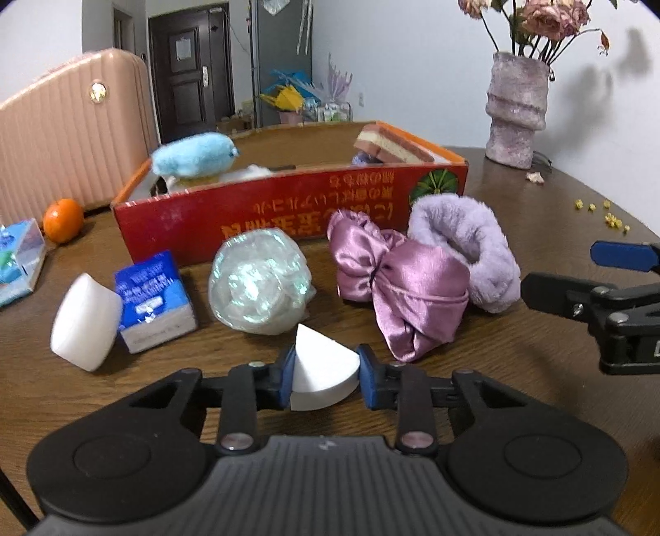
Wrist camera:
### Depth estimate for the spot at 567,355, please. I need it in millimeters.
168 millimeters

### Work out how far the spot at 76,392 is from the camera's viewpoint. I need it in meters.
0.144 meters

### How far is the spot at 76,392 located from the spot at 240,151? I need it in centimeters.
37.4 centimeters

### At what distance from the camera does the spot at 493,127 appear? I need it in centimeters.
52.2 centimeters

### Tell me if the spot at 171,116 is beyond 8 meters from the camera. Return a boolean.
false

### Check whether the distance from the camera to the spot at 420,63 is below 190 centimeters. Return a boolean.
true

